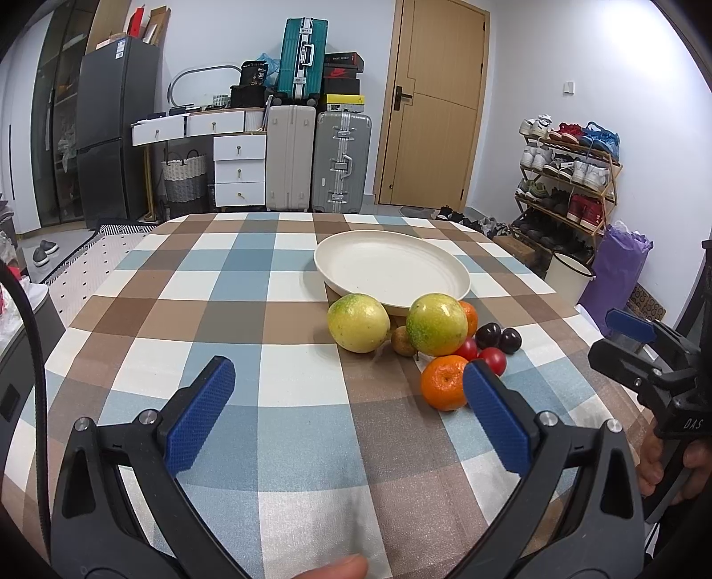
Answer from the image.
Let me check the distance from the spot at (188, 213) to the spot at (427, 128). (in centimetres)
My estimate is 256.3 centimetres.
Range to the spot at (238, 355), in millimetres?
It's 240 millimetres away.
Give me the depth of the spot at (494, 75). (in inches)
Around 92.5 inches.
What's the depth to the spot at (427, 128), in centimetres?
262.3 centimetres, roughly.
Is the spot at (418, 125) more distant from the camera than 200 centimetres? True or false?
True.
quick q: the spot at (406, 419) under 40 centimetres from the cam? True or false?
True.
